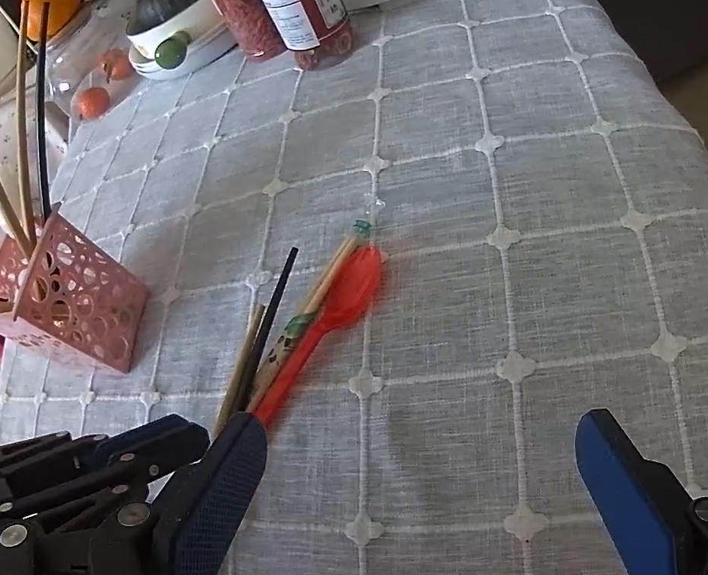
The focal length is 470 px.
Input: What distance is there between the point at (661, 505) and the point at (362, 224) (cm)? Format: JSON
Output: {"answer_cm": 21.5}
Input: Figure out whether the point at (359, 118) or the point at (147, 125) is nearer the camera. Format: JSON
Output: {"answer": "point at (359, 118)"}
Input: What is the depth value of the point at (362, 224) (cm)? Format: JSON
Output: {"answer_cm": 26.1}
